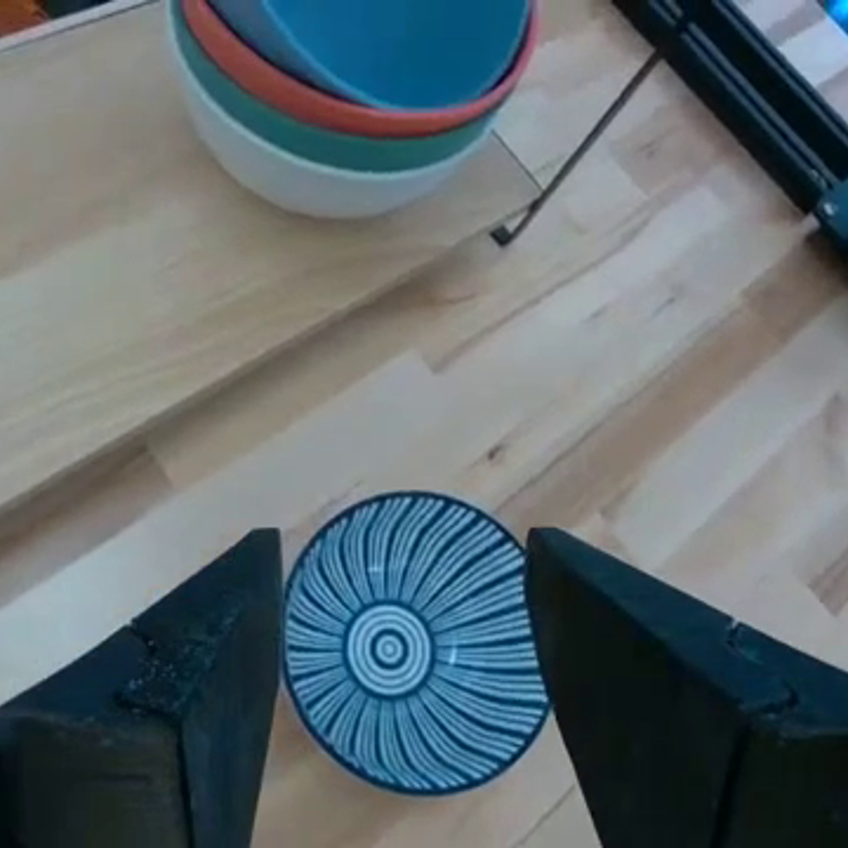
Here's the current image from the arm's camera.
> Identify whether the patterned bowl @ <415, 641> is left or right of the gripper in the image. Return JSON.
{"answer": "right"}
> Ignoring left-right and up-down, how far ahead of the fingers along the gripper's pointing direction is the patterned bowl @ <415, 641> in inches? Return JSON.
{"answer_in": 8.2}
